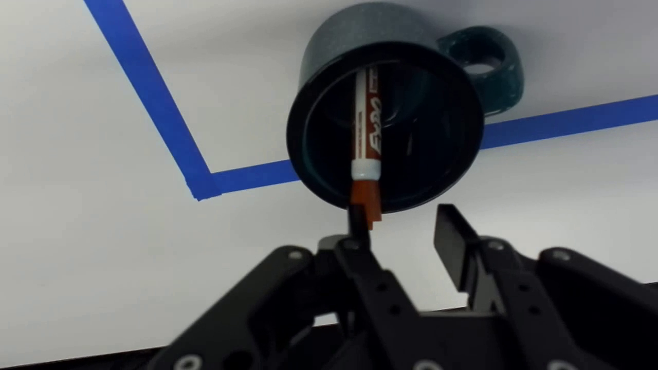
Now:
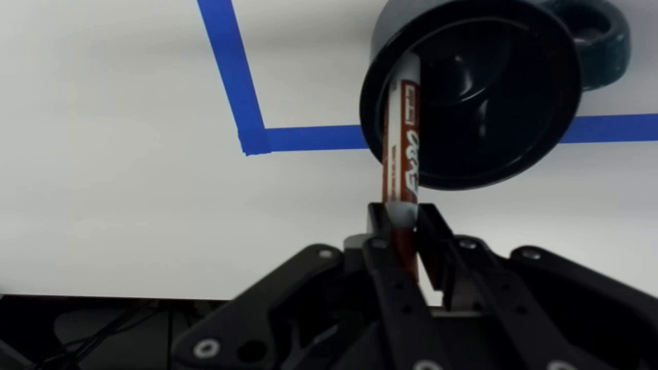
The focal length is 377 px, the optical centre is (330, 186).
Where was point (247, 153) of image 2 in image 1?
[198, 198]
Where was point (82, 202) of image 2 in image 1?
[40, 267]
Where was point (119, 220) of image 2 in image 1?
[82, 279]
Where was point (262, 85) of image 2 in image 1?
[200, 132]
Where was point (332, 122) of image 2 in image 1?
[275, 158]
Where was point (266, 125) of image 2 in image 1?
[211, 169]
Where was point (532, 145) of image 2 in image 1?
[451, 167]
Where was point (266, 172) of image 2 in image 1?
[220, 213]
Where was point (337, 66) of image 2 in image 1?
[269, 106]
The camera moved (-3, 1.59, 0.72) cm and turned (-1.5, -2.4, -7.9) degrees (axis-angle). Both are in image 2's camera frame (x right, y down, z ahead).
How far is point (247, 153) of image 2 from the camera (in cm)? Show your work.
Match in image 1: (198, 198)
Lens distortion: small
With the camera's turn undone = (198, 198) rotated by (1.5, 2.4, 7.9) degrees = (216, 171)
Parallax in x = 216 − 247 = -31 px
Pixels from centre = 216 − 330 = -114 px
Depth = (focal length × move right − pixels from centre × move ahead) ÷ parallax = (377 × (-3) − (-114) × 0.72) ÷ (-31) = (-1131 − (-82.08)) ÷ (-31) = -1048.92 ÷ (-31) = 33.8 cm
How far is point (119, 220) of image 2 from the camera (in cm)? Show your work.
Match in image 1: (82, 279)
Lens distortion: small
With the camera's turn undone = (82, 279) rotated by (1.5, 2.4, 7.9) degrees = (96, 234)
Parallax in x = 96 − 119 = -23 px
Pixels from centre = 96 − 330 = -234 px
Depth = (focal length × move right − pixels from centre × move ahead) ÷ parallax = (377 × (-3) − (-234) × 0.72) ÷ (-23) = (-1131 − (-168.48)) ÷ (-23) = -962.52 ÷ (-23) = 41.8 cm
